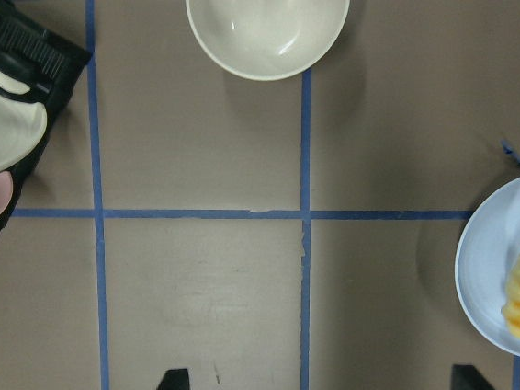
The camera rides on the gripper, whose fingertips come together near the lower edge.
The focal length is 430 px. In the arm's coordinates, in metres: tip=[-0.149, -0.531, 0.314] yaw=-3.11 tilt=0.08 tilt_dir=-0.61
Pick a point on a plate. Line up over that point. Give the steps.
Plate: at (497, 234)
Going straight down, the gripper lands at: (315, 253)
Offset right in the picture ≈ 0.198 m
Offset up in the picture ≈ 0.020 m
Picture right, in the arm's axes = (cos(yaw), sin(yaw)) = (cos(-3.11), sin(-3.11)) = (-1.000, -0.032)
Picture up, in the arm's axes = (-sin(yaw), cos(yaw)) = (0.032, -1.000)
Move = offset right × picture right + offset up × picture up = 0.198 × (-1.000, -0.032) + 0.020 × (0.032, -1.000) = (-0.197, -0.026) m
Target = tip + move = (-0.149, -0.531) + (-0.197, -0.026) = (-0.346, -0.557) m
Distance to move = √((-0.197)² + (-0.026)²) = 0.199 m
Lined up before the move (within 0.02 m)? 0.199 ≥ 0.02, so no
